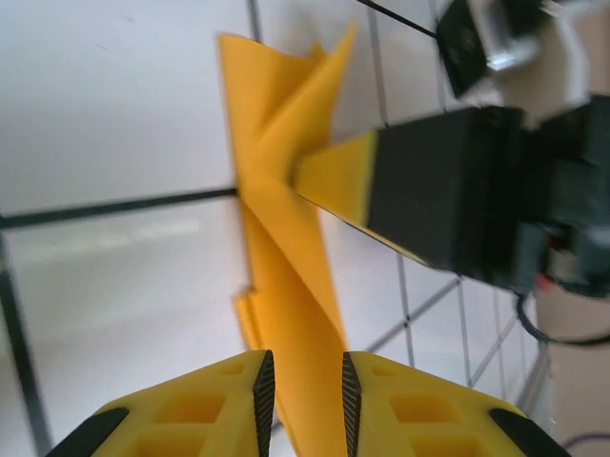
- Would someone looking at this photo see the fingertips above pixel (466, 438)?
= yes
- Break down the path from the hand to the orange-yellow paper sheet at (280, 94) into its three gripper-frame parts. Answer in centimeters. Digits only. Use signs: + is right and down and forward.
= [-1.2, -5.3, +10.3]
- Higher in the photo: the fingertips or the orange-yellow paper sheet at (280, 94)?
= the orange-yellow paper sheet at (280, 94)
